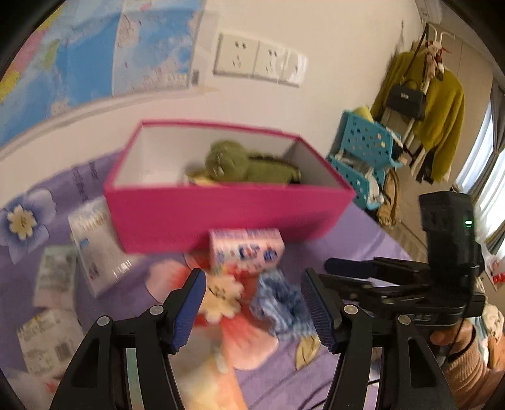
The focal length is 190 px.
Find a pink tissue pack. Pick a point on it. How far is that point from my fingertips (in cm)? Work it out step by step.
Where the fingertips would meet: pixel (253, 272), depth ~ 13.1 cm
Pink tissue pack: pixel (255, 251), depth ~ 19.2 cm
Forward = object depth - fingertip depth = 19.2 - 13.1 = 6.1 cm
Right of the fingertips ~ 0.2 cm
Down from the fingertips ~ -0.5 cm
Total distance = sqrt(forward**2 + right**2 + down**2) = sqrt(6.1**2 + 0.2**2 + (-0.5)**2) = 6.1 cm
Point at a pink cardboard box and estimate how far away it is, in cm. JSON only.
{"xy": [157, 214], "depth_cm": 16.3}
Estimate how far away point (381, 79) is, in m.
0.619
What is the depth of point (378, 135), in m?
0.558
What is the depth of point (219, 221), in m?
0.194
